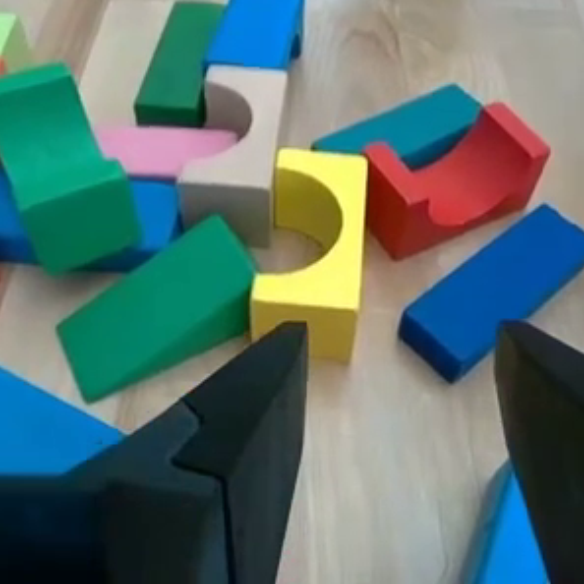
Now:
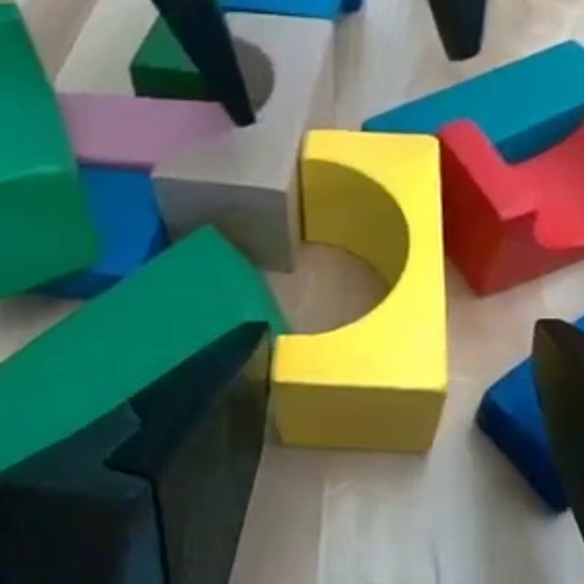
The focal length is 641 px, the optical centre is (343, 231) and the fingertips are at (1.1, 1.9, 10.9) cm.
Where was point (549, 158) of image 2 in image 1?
[437, 166]
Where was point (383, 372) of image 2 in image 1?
[322, 298]
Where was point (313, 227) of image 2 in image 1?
[281, 216]
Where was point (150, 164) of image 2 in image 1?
[174, 174]
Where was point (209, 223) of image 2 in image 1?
[216, 213]
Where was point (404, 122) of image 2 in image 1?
[341, 143]
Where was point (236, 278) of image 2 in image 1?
[236, 252]
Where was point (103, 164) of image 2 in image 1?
[139, 175]
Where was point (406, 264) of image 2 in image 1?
[338, 238]
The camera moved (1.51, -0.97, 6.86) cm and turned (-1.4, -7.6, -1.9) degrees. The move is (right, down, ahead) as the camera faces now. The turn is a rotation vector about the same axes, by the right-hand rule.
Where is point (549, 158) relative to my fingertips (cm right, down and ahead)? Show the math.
Match in image 1: (437, 166)
Lens distortion: small, but the parallax is too slight for a reliable depth
Depth by eye ~ 16.3 cm
Right of the camera = (x - centre x) * depth / focal length = (549 - 343) * 16.3 / 641 = 5.2 cm
Down from the camera = (y - centre y) * depth / focal length = (158 - 231) * 16.3 / 641 = -1.9 cm
From the fingertips = (right, down, depth) - fingertips = (5.2, -1.9, 16.3) - (1.1, 1.9, 10.9) = (4.1, -3.8, 5.4) cm
Between the fingers? no
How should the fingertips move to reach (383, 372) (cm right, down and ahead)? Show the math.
Match in image 1: (322, 298)
Lens distortion: small
With the camera's turn undone = (322, 298) rotated by (1.4, 7.6, 1.9) degrees = (405, 283)
Shift in y = 283 - 372 = -89 px
Pixels from centre = 283 - 231 = 52 px
Depth = (focal length * move down - pixels from centre * move ahead) / shift = (641 * (-0.97) - 52 * 6.86) / (-89) = (-621.77 - 356.72) / (-89) = -978.49 / (-89) = 11.0 cm
Right of the camera = (x - centre x) * depth / focal length = (383 - 343) * 11.0 / 641 = 0.7 cm
Down from the camera = (y - centre y) * depth / focal length = (372 - 231) * 11.0 / 641 = 2.4 cm
From the fingertips = (right, down, depth) - fingertips = (0.7, 2.4, 11.0) - (1.1, 1.9, 10.9) = (-0.4, 0.5, 0.1) cm
Between the fingers? yes
